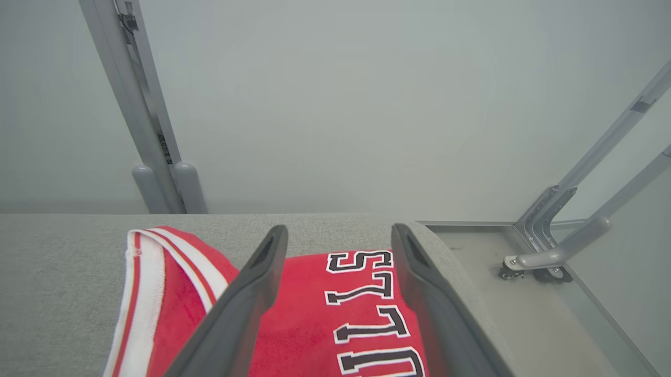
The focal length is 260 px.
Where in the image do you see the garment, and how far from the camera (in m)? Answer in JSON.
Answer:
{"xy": [293, 335], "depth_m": 0.181}

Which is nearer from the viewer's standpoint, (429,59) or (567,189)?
(429,59)

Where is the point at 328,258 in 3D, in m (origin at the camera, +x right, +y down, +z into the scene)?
(-0.006, 0.065, 0.236)

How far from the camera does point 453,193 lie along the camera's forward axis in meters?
0.705

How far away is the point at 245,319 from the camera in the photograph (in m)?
0.068

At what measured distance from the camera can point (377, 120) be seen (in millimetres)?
531

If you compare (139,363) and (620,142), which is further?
(620,142)

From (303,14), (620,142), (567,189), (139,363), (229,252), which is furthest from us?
(567,189)

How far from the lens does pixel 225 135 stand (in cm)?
52.3

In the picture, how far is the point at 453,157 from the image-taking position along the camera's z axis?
2.018 feet

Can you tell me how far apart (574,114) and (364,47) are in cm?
49.4

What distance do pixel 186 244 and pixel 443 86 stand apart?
493 millimetres

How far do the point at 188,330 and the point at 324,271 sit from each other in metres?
0.105

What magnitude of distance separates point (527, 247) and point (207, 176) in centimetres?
90.9

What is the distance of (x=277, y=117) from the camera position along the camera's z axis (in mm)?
505

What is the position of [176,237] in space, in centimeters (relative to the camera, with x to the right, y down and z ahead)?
(-12.2, 3.9, 20.0)

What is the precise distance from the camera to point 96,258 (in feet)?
0.727

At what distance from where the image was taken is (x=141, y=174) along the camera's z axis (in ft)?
1.730
